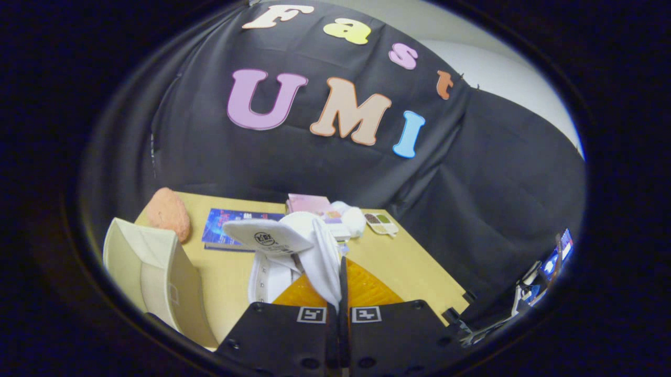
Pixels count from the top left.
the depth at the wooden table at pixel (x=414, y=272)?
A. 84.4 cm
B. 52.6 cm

B.

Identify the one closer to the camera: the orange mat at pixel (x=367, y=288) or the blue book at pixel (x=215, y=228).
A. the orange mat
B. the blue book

A.

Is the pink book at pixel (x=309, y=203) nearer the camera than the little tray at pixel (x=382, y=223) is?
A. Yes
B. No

A.

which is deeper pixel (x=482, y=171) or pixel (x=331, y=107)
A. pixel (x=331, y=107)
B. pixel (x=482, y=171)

B.

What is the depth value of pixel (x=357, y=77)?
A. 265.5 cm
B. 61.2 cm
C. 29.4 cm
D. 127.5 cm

B.

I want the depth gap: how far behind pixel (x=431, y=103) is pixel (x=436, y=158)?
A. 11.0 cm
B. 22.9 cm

B.

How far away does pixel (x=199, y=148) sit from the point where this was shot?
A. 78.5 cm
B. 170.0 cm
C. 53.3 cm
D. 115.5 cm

C.

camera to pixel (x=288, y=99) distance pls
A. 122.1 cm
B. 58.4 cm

B.

